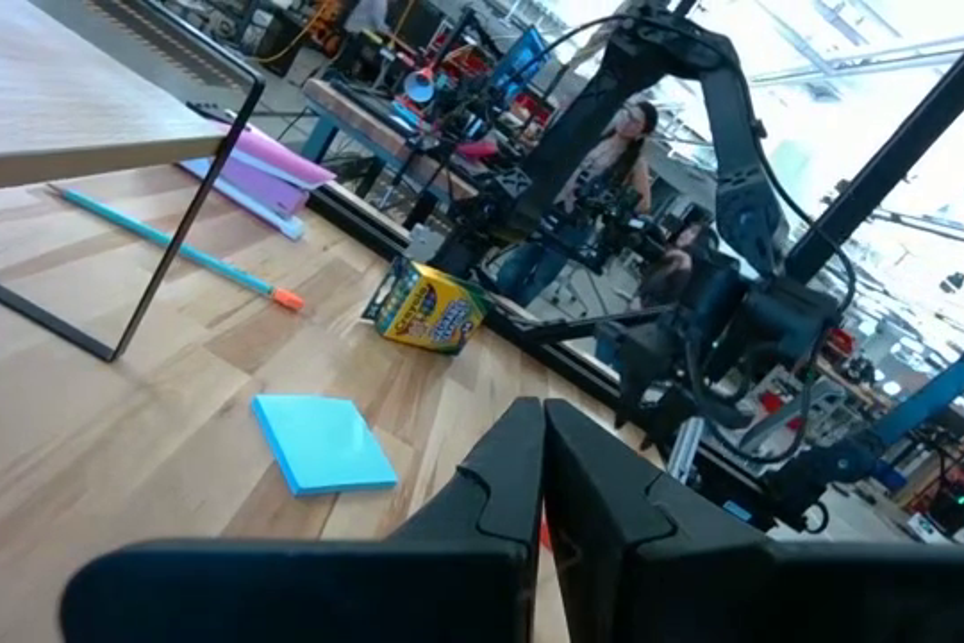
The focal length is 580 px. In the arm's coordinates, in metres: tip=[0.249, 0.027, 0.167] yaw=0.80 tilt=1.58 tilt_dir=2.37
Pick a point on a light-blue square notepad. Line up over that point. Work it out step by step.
Light-blue square notepad: at (318, 434)
Going straight down, the gripper lands: below the picture
Error right in the picture ≈ -0.029 m
Error up in the picture ≈ 0.230 m
Picture right, in the arm's axes = (cos(yaw), sin(yaw)) = (cos(0.80), sin(0.80)) = (0.697, 0.717)
Picture up, in the arm's axes = (-sin(yaw), cos(yaw)) = (-0.717, 0.697)
Move = error right × picture right + error up × picture up = -0.029 × (0.697, 0.717) + 0.230 × (-0.717, 0.697) = (-0.185, 0.140) m
Goal = tip + move = (0.249, 0.027) + (-0.185, 0.140) = (0.064, 0.167) m
Length of the move = √((-0.185)² + 0.140²) = 0.232 m
Lined up before the move (within 0.02 m)? 0.232 ≥ 0.02, so no
